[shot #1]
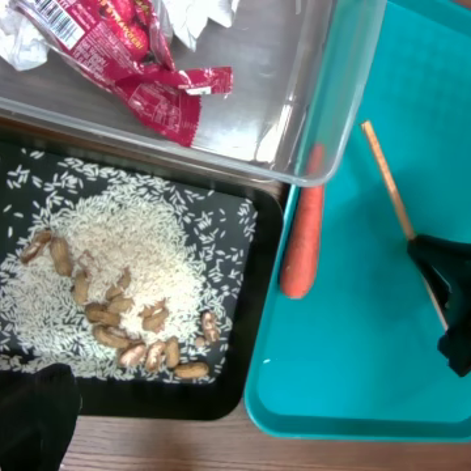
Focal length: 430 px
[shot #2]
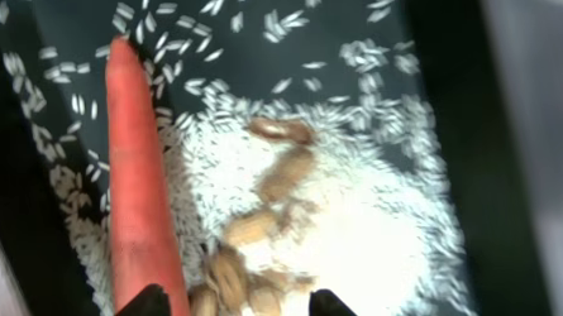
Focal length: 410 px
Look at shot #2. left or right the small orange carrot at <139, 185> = left
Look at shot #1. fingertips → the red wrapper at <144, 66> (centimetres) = 25
